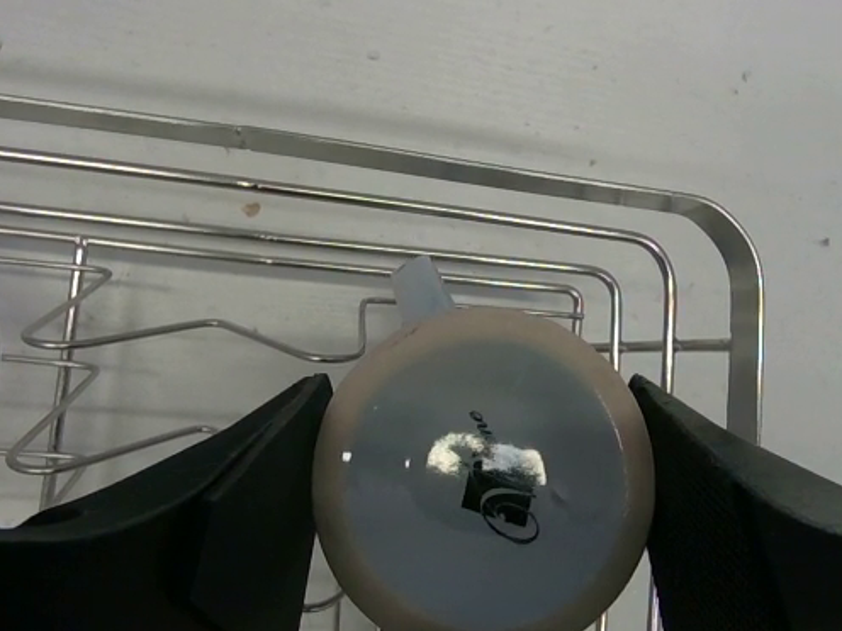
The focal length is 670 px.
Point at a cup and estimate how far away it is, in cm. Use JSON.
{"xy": [486, 457], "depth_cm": 11.3}
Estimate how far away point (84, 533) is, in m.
0.060
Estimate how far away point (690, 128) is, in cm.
29.2
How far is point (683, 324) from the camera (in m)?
0.281
